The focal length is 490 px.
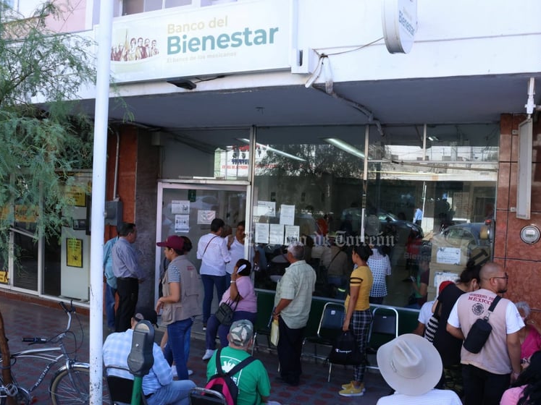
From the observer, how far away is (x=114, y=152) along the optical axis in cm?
819

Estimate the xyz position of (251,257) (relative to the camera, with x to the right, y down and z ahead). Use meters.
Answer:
(-0.29, 0.83, 7.50)

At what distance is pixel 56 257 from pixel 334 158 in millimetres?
5697

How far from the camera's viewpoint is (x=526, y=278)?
211 inches

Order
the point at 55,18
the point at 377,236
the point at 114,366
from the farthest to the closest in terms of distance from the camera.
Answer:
the point at 377,236
the point at 55,18
the point at 114,366

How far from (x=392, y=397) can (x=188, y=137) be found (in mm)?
6277

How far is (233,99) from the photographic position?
547cm

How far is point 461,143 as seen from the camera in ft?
20.3

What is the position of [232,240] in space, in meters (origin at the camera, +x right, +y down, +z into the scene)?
(-0.59, 0.60, 7.74)

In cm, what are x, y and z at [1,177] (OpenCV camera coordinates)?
(-185, -17, 342)

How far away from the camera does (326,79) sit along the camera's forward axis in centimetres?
454

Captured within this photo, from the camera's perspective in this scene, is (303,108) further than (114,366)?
Yes

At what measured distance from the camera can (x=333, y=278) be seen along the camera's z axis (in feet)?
23.0

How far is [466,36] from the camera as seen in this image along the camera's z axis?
4074 mm

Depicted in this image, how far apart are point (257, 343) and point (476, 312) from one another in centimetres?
392

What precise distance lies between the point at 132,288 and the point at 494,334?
15.6 ft

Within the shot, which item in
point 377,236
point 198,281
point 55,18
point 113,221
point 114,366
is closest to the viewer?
point 114,366

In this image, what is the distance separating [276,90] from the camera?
493 cm

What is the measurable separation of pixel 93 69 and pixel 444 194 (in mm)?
4385

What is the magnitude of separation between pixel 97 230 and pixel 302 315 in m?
2.84

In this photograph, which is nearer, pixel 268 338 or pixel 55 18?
pixel 55 18

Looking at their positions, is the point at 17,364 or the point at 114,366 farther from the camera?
the point at 17,364

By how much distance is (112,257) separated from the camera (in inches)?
269
